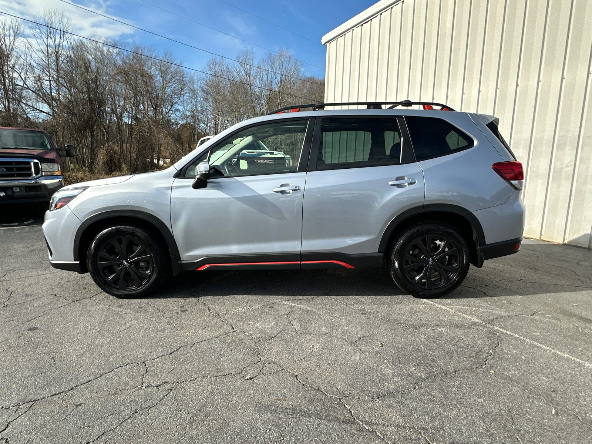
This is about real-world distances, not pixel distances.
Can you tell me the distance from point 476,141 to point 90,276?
4.60 metres

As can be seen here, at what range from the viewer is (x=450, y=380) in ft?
7.93

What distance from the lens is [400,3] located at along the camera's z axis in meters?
8.61

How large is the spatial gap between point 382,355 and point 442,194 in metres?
1.70

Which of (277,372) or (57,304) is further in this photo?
(57,304)

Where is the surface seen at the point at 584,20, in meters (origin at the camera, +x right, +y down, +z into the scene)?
(4.49, -3.13, 5.80)

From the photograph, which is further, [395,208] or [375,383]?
[395,208]

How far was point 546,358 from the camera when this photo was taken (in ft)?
8.88

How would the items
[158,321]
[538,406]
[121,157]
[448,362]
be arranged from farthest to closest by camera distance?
[121,157] > [158,321] > [448,362] > [538,406]

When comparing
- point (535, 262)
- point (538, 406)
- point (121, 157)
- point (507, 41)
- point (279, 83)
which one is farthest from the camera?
point (279, 83)

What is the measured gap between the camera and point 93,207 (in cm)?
358

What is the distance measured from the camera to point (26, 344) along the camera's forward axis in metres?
2.88

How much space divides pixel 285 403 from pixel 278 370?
34 centimetres

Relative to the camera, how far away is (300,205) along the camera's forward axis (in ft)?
11.6

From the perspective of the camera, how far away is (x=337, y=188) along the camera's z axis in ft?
11.6

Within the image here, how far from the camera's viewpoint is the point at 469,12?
7277mm

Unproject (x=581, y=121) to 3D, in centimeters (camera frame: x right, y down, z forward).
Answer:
(458, -160, 597)

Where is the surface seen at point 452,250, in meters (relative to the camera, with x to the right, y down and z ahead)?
(1.55, 0.28, 3.69)

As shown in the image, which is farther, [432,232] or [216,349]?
[432,232]

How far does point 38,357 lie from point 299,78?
3386cm

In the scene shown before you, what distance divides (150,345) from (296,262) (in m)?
1.49

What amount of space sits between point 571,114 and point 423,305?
15.7 feet

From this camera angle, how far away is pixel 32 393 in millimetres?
2275
